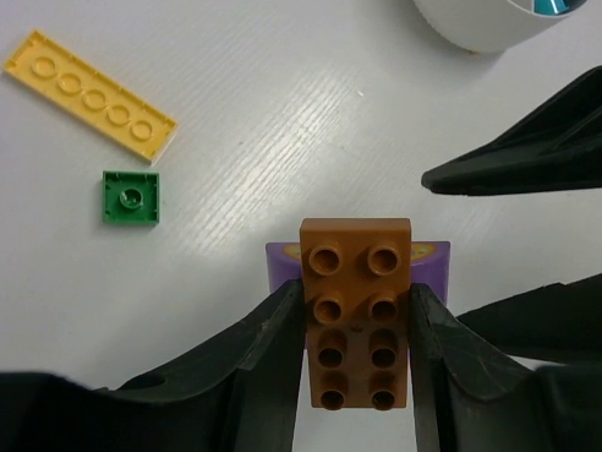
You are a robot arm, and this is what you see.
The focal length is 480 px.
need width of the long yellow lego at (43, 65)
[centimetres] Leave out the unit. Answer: 3.0
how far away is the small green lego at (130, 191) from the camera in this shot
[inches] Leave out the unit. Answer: 11.8
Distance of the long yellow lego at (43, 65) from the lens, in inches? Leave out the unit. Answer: 11.3
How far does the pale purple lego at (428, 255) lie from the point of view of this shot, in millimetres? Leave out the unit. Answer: 154
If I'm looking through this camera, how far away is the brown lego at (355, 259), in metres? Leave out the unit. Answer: 0.135
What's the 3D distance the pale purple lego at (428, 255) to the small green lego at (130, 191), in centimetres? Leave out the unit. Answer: 22.8
